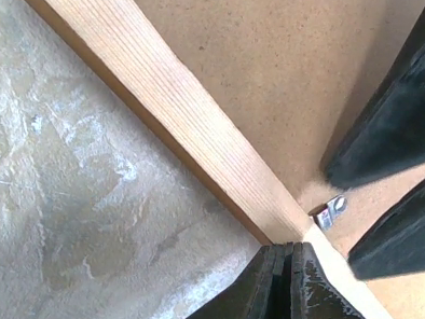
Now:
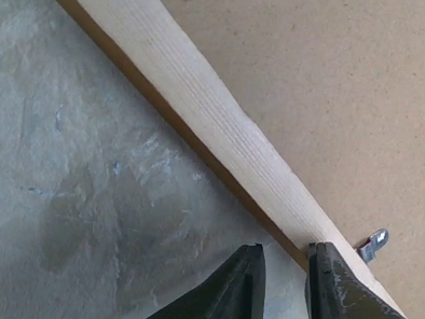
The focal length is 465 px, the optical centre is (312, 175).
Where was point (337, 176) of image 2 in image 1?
[289, 137]
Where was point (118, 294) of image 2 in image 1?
[44, 264]
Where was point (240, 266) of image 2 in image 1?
on the gripper
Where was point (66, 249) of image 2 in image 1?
out of view
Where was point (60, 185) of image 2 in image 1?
out of view
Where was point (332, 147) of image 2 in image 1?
[283, 105]
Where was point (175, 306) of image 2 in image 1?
on the gripper
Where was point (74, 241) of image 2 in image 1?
out of view
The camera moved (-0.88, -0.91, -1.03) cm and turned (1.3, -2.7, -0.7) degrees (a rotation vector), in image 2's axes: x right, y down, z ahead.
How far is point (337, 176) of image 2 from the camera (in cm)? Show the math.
Same point in image 1: (289, 137)
Lens distortion: small
With the camera's turn undone = (289, 137) rotated by (-1.3, 2.7, 0.7) degrees = (311, 148)
Disparity in y = 148 - 176 = -28 px
Pixels from centre = 148 - 175 = -27 px
Depth = (focal length × move down - pixels from centre × move ahead) / disparity = (465 × (-0.91) - (-27) × (-1.03)) / (-28) = (-423.15 - 27.81) / (-28) = -450.96 / (-28) = 16.1 cm
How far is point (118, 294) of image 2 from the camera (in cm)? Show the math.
Same point in image 1: (44, 264)
Lens distortion: small
With the camera's turn undone = (44, 264) rotated by (-1.3, 2.7, 0.7) degrees = (70, 269)
Disparity in x = 70 - 118 = -48 px
Pixels from centre = 70 - 312 = -242 px
Depth = (focal length × move right - pixels from centre × move ahead) / disparity = (465 × (-0.88) - (-242) × (-1.03)) / (-48) = (-409.2 - 249.26) / (-48) = -658.46 / (-48) = 13.7 cm
